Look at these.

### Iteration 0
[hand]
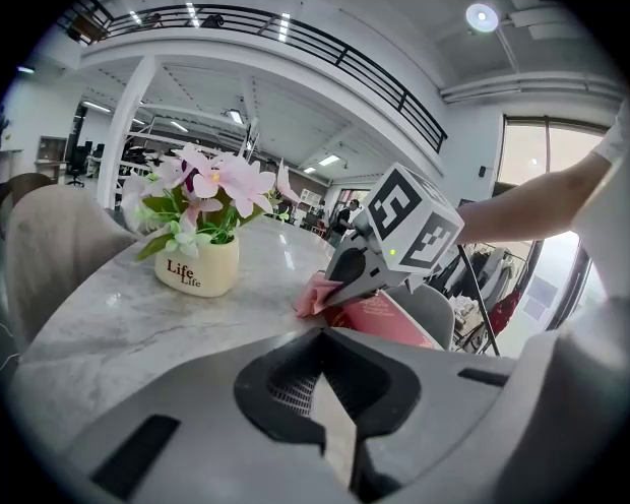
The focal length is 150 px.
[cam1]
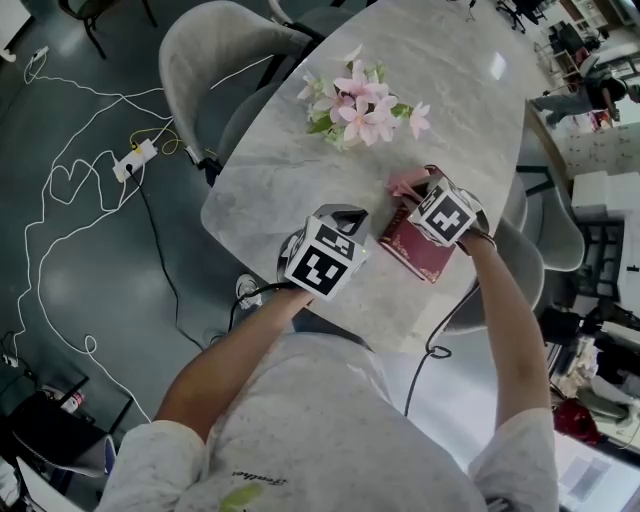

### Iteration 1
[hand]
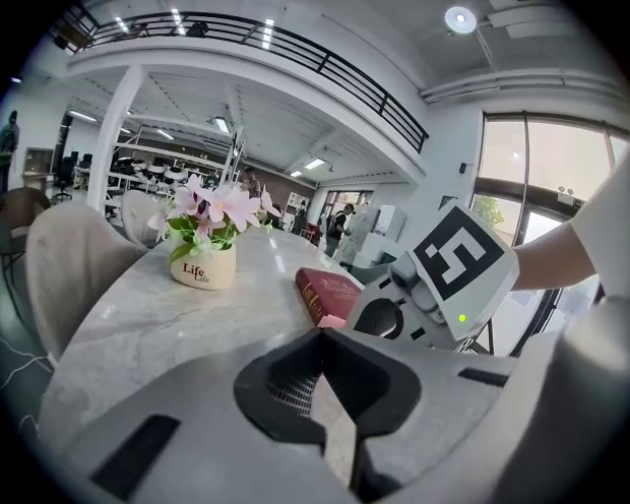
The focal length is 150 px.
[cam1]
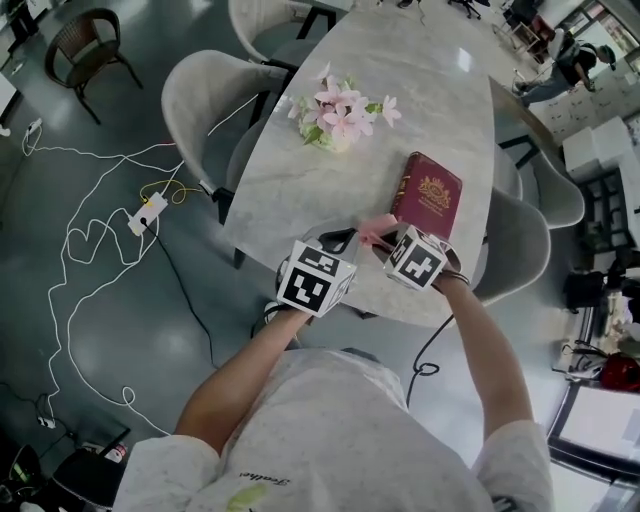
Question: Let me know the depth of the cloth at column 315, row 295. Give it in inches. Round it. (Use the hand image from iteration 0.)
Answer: Maybe 8 inches.

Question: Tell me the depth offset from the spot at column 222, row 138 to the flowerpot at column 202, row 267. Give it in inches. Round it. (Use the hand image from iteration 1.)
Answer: Close to -59 inches.

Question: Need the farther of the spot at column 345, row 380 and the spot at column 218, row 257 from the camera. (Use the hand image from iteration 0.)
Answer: I think the spot at column 218, row 257.

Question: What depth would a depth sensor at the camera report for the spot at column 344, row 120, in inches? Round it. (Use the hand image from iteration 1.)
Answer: Roughly 72 inches.

